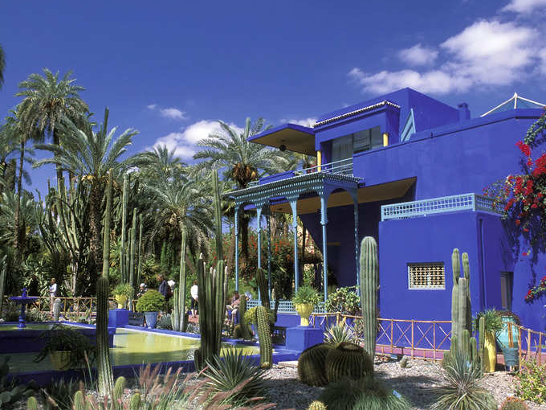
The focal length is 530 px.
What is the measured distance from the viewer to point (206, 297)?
8.21 meters

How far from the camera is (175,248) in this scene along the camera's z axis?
32.9m

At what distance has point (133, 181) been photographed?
29920 millimetres

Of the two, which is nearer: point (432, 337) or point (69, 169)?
point (432, 337)

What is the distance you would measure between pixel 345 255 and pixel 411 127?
220 inches

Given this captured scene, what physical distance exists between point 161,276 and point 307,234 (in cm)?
1870

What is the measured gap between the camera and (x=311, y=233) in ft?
76.8

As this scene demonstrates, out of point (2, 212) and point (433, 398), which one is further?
point (2, 212)

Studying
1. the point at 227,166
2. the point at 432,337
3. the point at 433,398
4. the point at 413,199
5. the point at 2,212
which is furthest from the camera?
the point at 2,212

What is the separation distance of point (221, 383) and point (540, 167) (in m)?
11.1

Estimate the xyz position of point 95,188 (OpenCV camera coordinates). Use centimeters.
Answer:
(-800, -74, 2371)

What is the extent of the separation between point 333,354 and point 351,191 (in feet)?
34.0

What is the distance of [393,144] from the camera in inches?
720

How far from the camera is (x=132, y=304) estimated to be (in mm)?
20830

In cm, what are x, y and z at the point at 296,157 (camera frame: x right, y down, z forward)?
(149, -295, 3307)

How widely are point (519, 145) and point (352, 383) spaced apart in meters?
10.3

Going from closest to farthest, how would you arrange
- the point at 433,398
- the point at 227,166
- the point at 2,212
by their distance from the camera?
the point at 433,398, the point at 227,166, the point at 2,212

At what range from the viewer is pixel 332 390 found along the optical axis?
24.0 feet

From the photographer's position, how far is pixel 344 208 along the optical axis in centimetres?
2151

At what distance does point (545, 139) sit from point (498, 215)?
2567 millimetres

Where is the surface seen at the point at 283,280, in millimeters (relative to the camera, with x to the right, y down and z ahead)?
(528, 3698, 25641)

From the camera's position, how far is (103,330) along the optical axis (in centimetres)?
739

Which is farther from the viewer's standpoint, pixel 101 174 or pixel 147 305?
pixel 101 174
